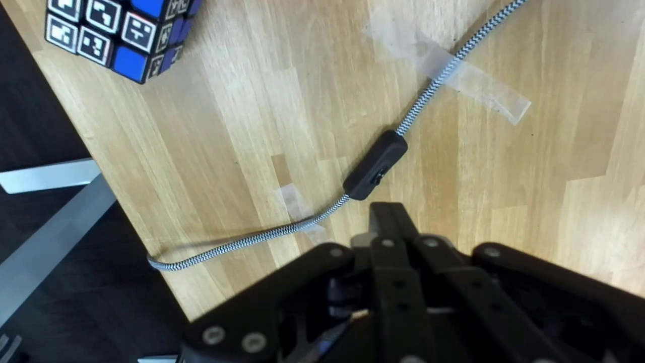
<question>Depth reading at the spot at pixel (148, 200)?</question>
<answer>31.1 cm</answer>
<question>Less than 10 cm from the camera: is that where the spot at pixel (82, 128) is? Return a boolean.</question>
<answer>False</answer>
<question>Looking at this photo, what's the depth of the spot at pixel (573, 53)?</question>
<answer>23.2 cm</answer>
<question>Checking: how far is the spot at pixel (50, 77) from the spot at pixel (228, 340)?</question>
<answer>27.1 cm</answer>
